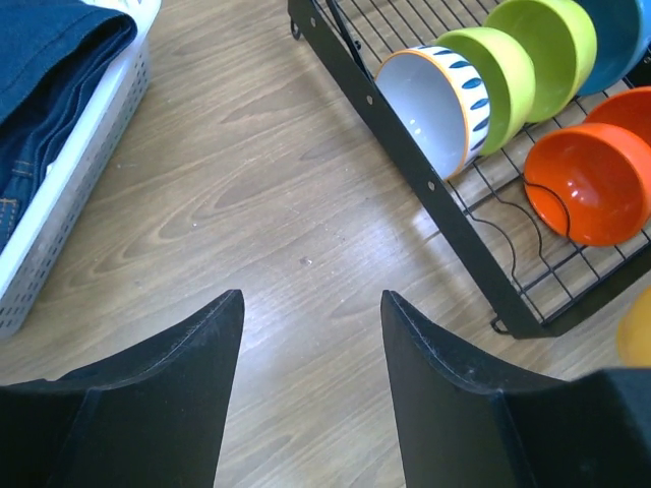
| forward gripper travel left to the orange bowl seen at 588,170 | 8 inches |
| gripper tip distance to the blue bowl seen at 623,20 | 16 inches |
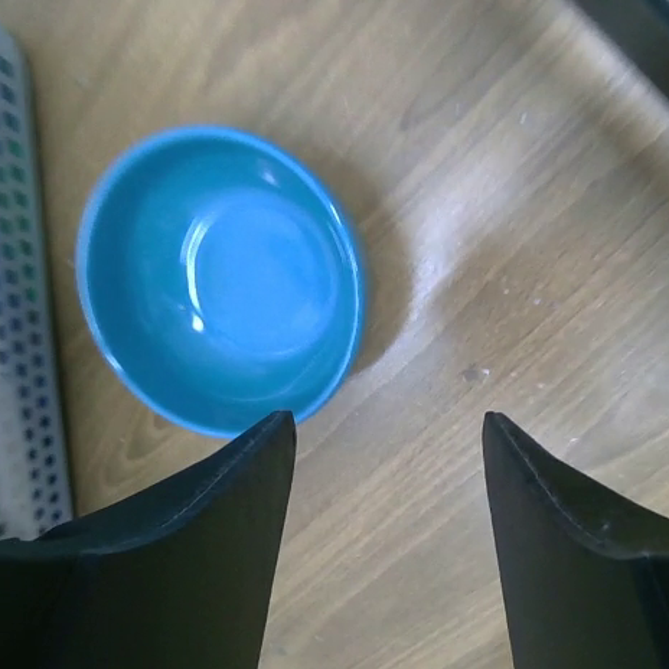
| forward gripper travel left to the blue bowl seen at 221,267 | 4 inches |
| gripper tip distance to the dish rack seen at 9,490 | 8 inches |
